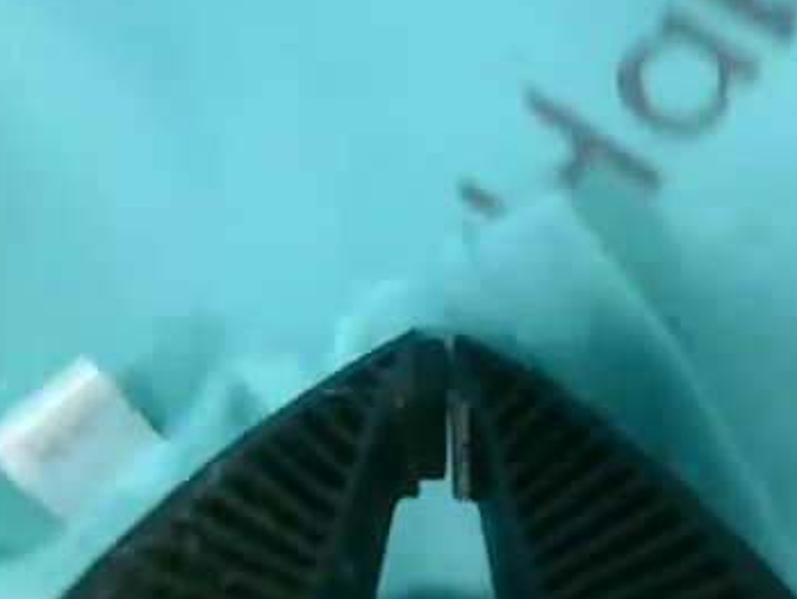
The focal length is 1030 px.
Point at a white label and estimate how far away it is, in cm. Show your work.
Position in the image: (74, 436)
Opposite edges: (17, 485), (120, 395)
Apparent size = √((120 - 17)² + (485 - 395)²) = 137 px
Real size ≈ 1.9 cm
Distance from the camera = focal length × real size / apparent size = 1030 × 1.9 / 137 = 14.3 cm
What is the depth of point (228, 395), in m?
0.136
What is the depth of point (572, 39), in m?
0.119
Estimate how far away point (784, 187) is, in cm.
12.4
